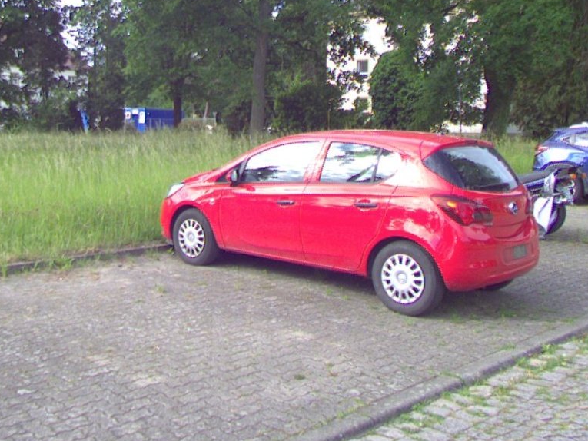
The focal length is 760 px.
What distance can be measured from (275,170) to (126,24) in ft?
140

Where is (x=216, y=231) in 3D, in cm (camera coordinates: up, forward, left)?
(-12, 803, 81)

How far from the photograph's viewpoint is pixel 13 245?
766 cm

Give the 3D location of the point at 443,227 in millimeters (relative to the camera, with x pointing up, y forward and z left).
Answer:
(-34, 6548, -1170)

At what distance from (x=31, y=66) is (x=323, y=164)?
4683cm

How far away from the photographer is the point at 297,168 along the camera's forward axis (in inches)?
317

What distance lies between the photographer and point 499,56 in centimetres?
3421

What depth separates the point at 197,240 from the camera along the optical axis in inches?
324

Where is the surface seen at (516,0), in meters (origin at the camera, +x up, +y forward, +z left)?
(9.11, 34.20, -9.38)

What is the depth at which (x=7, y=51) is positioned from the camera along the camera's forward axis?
2037 inches

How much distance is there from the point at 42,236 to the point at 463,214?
4305 mm

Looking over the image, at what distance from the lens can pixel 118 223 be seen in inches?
349

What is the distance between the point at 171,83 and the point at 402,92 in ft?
54.8

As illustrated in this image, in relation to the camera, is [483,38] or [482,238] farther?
[483,38]

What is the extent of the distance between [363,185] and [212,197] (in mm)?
1769

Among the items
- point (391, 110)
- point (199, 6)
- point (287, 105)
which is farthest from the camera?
point (391, 110)

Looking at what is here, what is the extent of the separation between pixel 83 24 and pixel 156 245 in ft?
148

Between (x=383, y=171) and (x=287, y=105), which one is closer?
(x=383, y=171)

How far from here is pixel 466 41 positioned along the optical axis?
3535cm

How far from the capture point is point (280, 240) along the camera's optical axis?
7565 millimetres

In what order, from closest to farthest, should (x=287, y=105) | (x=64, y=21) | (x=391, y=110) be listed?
(x=287, y=105)
(x=64, y=21)
(x=391, y=110)

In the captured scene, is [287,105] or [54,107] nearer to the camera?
[287,105]

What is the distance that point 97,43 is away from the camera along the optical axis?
170 ft
